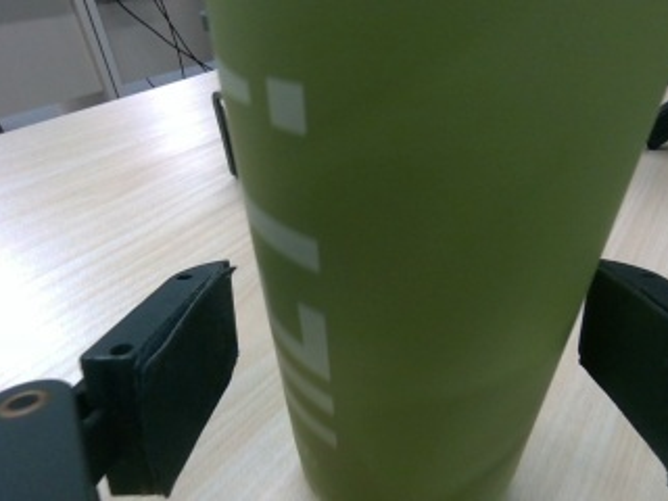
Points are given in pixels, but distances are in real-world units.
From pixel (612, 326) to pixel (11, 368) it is 221 millimetres.
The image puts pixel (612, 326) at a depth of 80 millimetres.
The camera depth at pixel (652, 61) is 50 millimetres.
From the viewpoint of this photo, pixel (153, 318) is 75 millimetres away.
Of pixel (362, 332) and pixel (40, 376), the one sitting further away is pixel (40, 376).
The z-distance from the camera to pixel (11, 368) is 197 millimetres.
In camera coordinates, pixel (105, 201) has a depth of 305 millimetres.
